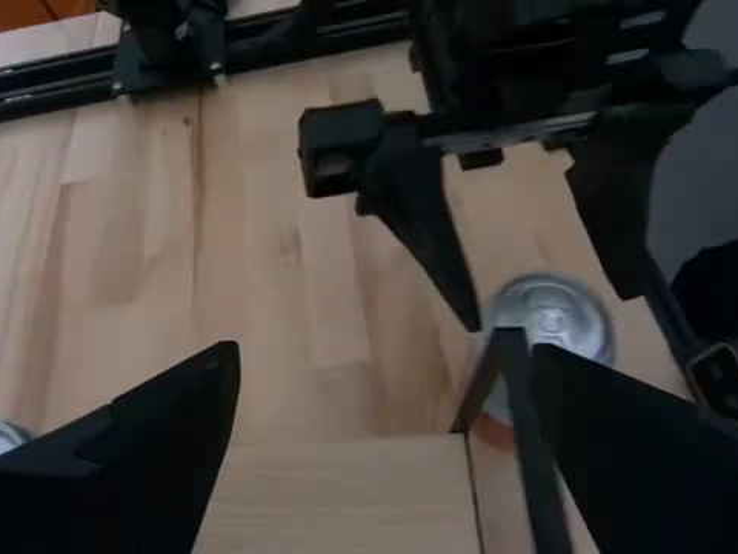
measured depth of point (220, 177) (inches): 18.2
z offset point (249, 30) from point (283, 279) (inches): 6.5
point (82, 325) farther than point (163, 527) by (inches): 12.6
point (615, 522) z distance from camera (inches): 3.2
